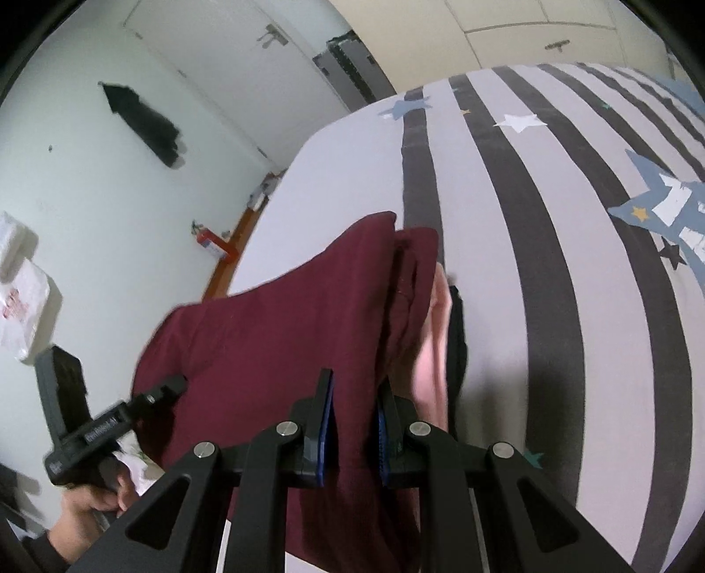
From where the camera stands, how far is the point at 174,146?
124.7 centimetres

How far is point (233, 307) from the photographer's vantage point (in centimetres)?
20.7

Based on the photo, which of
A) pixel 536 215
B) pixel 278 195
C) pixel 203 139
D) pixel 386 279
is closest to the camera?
pixel 386 279

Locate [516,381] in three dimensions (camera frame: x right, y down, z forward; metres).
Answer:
(0.103, 0.048, 0.143)

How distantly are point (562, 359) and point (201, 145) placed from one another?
209.1cm

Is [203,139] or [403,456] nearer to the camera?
[403,456]

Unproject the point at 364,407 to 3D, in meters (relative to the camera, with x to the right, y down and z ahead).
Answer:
(0.004, 0.038, 0.095)

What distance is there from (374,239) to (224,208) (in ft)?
6.080

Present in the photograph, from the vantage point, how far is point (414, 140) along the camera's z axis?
327mm

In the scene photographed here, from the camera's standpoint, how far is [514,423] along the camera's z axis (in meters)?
0.132

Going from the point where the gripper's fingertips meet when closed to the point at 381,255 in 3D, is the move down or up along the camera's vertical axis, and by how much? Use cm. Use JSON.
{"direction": "up", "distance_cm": 5.9}

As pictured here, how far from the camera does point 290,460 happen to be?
0.068 metres

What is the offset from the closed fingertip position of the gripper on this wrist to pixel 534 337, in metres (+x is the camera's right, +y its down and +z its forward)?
(0.118, -0.015, 0.019)

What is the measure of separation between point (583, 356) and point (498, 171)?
0.648 ft

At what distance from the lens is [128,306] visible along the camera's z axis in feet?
3.504

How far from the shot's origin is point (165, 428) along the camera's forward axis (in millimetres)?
175

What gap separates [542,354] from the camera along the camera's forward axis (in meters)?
0.141

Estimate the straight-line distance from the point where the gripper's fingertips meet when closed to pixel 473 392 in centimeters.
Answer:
8.3

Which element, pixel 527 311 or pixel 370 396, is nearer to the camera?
pixel 370 396

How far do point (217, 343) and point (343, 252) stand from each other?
131 mm

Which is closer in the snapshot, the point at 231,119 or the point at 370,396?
the point at 370,396

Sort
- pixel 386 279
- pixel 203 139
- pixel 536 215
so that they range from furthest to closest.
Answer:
1. pixel 203 139
2. pixel 536 215
3. pixel 386 279

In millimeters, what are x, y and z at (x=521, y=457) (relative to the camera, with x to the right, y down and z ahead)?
(48, 43, 57)

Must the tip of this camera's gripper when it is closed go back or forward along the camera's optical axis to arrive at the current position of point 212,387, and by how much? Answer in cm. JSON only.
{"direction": "forward", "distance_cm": 4.6}

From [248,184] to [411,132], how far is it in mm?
1811

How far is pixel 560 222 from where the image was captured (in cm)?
16.7

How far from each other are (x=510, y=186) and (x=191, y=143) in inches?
77.16
